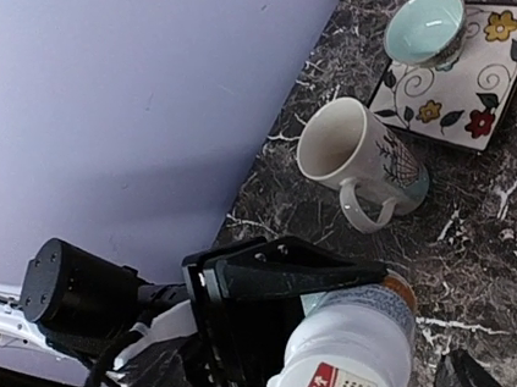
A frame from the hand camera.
To drop the flowered coaster at x=452, y=103 out of the shot soonest, which way should the camera pan, right or left?
Answer:
left
If you stood in front of the camera looking at it, would the white mug be on your right?
Answer:
no
If the bottle at x=344, y=377 were pushed sideways toward the image's middle, would it go left or right?
Answer:
left
Judging sizes from this photo as if everything were the same distance away, would you underestimate or overestimate the size of the bottle at x=344, y=377 relative to the white mug?
Answer:
overestimate
If the right half of the photo were blacked out, could you still see the white mug?
Answer:
no
